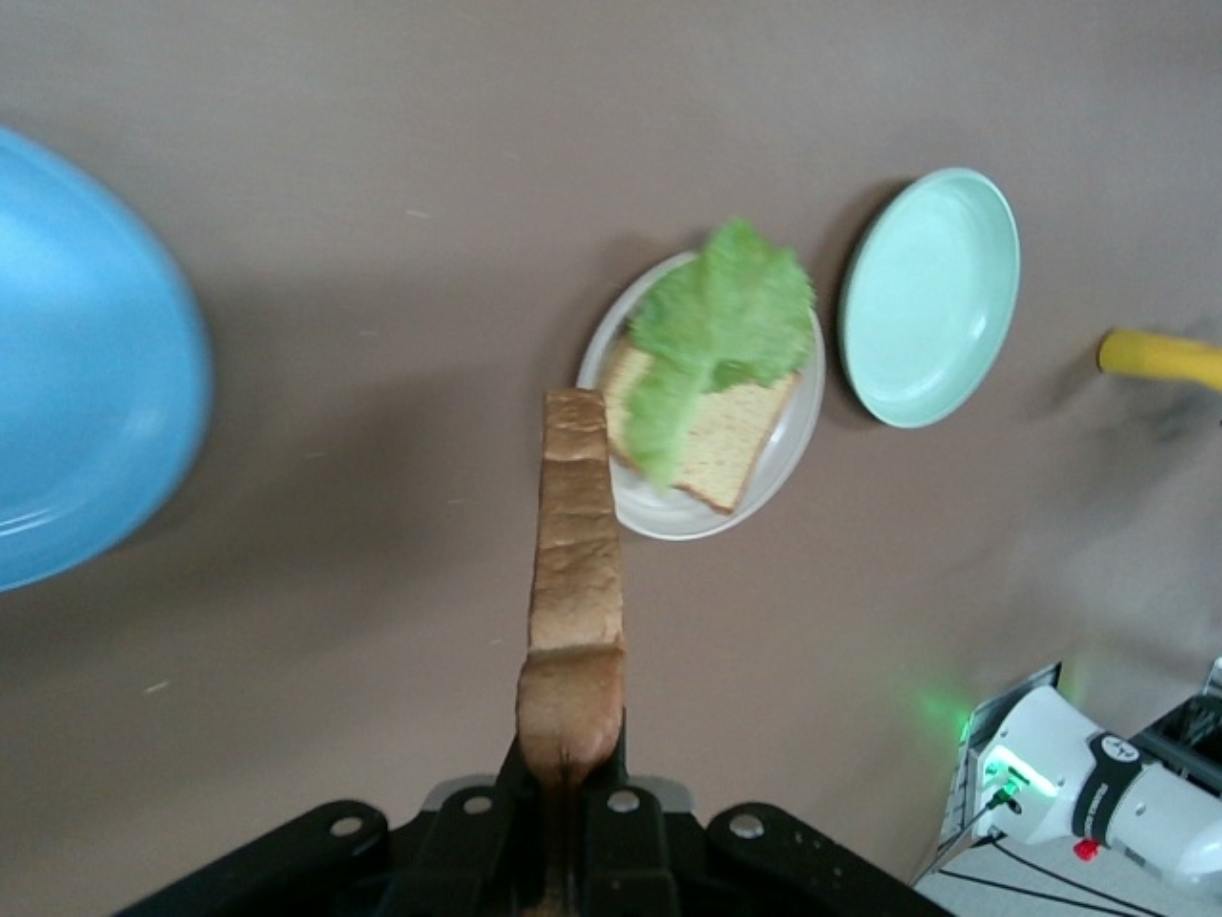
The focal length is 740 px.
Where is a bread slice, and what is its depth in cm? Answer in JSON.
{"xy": [736, 419], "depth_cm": 52.2}
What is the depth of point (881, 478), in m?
0.66
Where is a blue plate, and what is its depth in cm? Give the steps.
Position in the image: (930, 291)
Endpoints: (893, 425), (965, 171)
Size in the image = √((965 − 893)² + (425 − 171)²) = 264 px
Actual size ≈ 20.0 cm
Depth = focal length × actual size / size in the image = 740 × 20.0 / 264 = 56.1 cm
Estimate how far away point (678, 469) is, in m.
0.51
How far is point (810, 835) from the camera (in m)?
0.11
